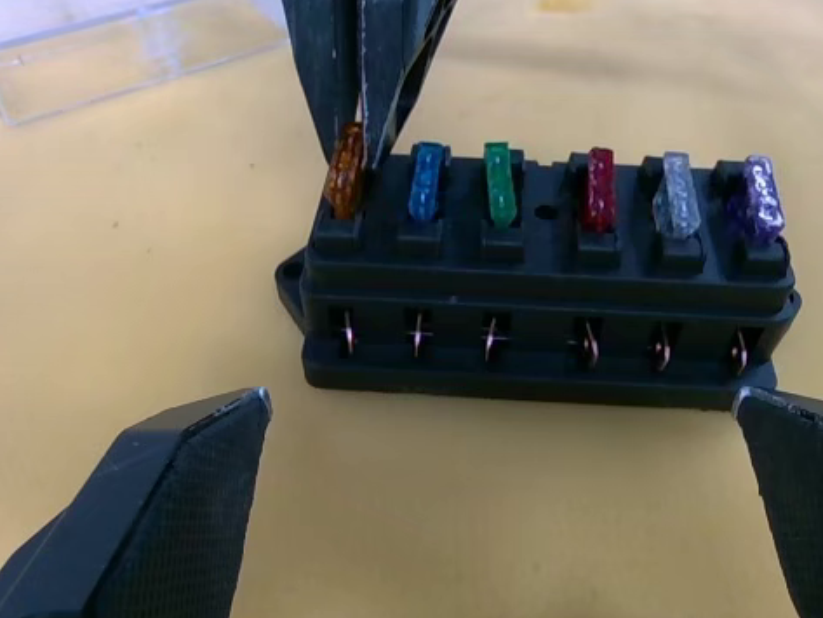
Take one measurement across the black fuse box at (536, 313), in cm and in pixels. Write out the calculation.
Actual size ~ 4.8 cm
Edge pixels: (532, 399), (544, 166)
Apparent size = sqrt((544 - 532)**2 + (399 - 166)**2) = 233 px
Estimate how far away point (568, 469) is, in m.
0.131
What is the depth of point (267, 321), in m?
0.153
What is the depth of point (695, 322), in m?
0.129
